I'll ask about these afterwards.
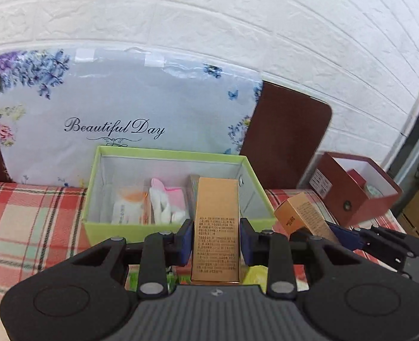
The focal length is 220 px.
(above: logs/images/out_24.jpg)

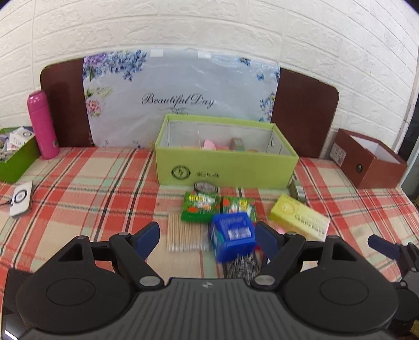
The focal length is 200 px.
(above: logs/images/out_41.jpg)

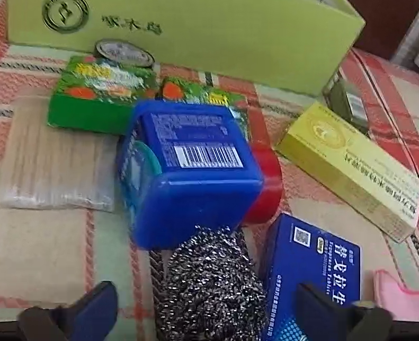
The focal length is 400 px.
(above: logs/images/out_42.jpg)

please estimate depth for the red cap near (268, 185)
19.7 cm
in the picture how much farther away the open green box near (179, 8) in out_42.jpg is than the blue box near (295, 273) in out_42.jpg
7.5 cm
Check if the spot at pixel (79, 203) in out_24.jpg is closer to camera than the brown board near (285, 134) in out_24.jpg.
Yep
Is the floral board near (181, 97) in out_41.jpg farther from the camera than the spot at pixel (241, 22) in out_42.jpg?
Yep
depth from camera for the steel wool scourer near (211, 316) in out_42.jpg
13.2 cm
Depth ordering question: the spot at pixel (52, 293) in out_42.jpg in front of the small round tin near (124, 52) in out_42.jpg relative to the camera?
Yep
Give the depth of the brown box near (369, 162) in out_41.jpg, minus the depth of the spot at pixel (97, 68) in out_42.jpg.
14.3 cm
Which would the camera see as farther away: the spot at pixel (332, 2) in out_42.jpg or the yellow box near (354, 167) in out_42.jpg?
The spot at pixel (332, 2) in out_42.jpg
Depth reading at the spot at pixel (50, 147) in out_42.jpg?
20.8 cm
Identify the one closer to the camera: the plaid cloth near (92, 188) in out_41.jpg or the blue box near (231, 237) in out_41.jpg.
The blue box
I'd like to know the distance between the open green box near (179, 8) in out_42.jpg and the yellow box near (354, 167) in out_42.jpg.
17.1 cm
